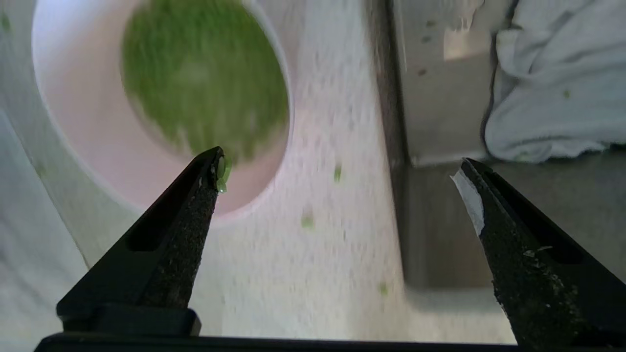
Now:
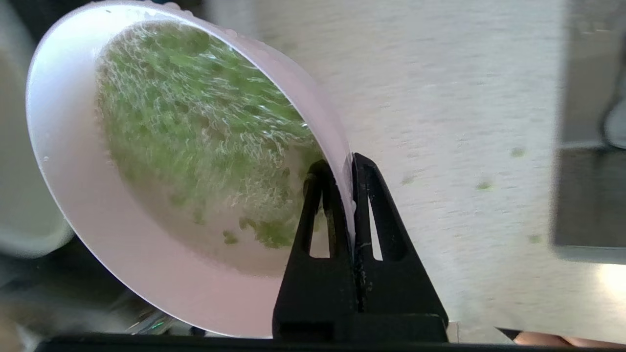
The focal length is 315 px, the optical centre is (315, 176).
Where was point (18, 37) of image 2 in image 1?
out of view
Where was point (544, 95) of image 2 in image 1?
[336, 100]
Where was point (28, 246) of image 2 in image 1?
out of view
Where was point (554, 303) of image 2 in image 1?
out of view
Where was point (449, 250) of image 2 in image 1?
[277, 310]
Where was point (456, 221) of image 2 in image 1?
[274, 273]
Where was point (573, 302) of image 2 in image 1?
out of view
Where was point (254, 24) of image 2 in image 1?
out of view
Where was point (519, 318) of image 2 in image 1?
out of view
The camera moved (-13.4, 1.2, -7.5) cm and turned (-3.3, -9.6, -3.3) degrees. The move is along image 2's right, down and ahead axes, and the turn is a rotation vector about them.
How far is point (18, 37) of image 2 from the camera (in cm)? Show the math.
In image 1: out of view, so can't triangulate
Depth by eye ≈ 28.3 cm
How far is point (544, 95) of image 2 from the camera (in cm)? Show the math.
In image 1: (336, 100)
Lens distortion: small
With the camera's turn undone = (336, 100) rotated by (3.3, 9.6, 3.3) degrees = (396, 81)
Shift in x = 396 - 544 = -148 px
Pixels from centre = 396 - 315 = 81 px
Depth = (focal length · move right - pixels from centre · move ahead) / shift = (315 · (-13.4) - 81 · (-7.5)) / (-148) = (-4221 - (-607.5)) / (-148) = -3613.5 / (-148) = 24.4 cm
